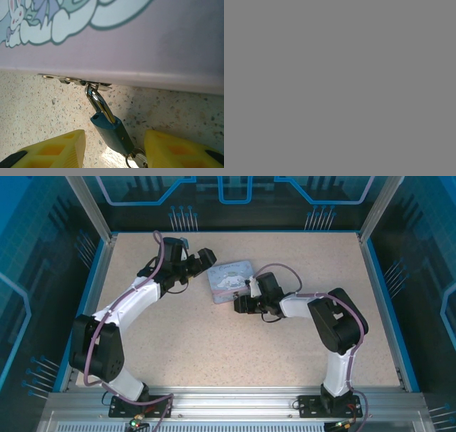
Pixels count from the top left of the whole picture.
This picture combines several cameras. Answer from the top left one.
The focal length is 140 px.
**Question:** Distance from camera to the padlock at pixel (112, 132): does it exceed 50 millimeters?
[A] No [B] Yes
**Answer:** [B]

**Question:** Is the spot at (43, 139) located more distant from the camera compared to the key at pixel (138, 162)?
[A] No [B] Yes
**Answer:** [B]

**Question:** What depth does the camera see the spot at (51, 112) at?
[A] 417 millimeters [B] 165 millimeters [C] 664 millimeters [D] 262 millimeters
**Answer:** [B]

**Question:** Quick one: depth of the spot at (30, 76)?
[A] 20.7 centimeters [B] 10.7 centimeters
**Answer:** [A]

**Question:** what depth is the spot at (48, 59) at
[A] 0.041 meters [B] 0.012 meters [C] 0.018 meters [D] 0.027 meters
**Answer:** [A]

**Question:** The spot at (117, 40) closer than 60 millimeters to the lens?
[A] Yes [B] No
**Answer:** [A]

